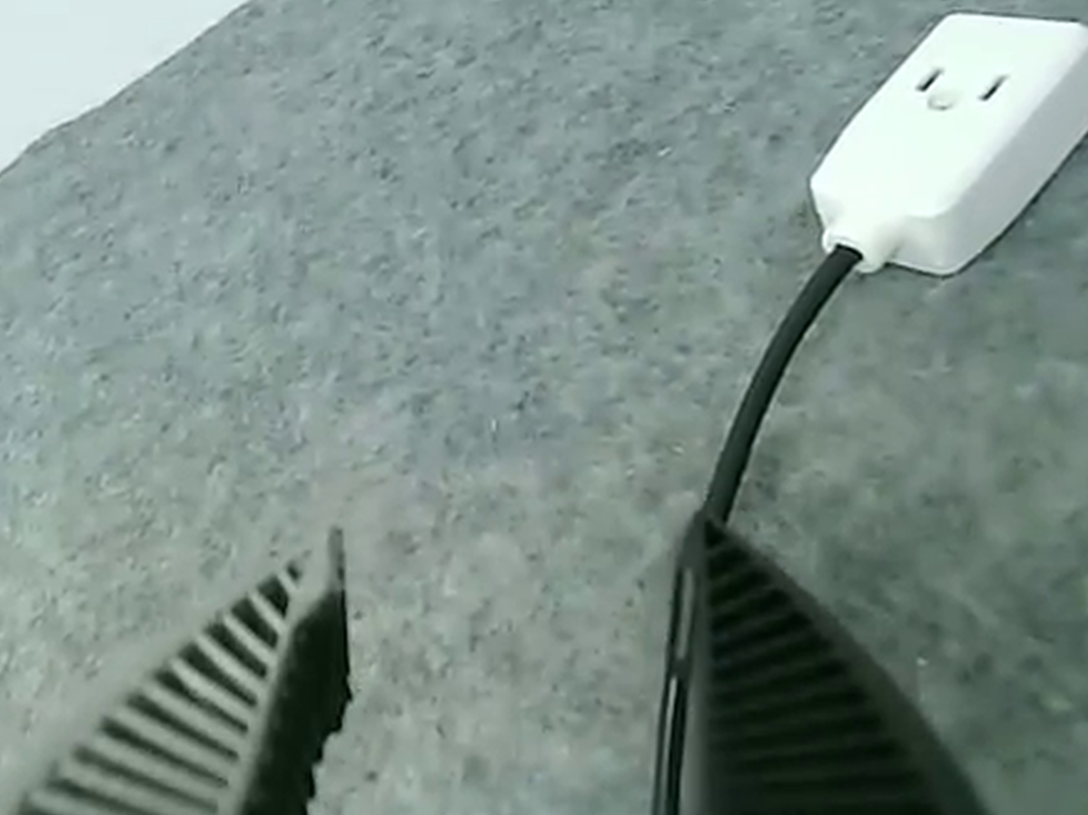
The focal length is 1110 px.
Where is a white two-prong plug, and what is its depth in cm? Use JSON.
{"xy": [975, 122], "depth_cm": 19.3}
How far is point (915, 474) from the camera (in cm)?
18.5
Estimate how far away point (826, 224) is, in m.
0.208
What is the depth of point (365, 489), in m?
0.238
